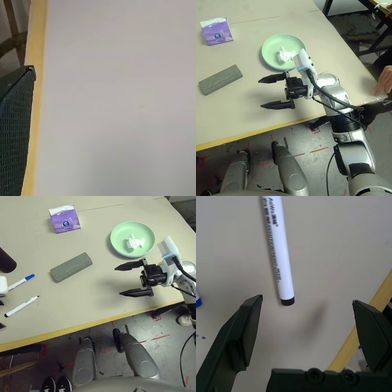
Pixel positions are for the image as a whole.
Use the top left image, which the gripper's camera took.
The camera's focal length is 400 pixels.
(1) What's the camera depth reading for the spot at (176,38)?
a) 710 millimeters b) 349 millimeters
Solution: b
(2) Need the farther of the spot at (22,17) and the spot at (100,102) from the camera.
a) the spot at (22,17) b) the spot at (100,102)
Solution: a
(3) What is the depth value of the spot at (180,100)?
a) 292 millimeters b) 446 millimeters c) 191 millimeters d) 682 millimeters
Solution: a
(4) How far does the camera sit from the spot at (108,124)?
a) 565 millimeters b) 1120 millimeters c) 2221 millimeters d) 285 millimeters
Solution: d
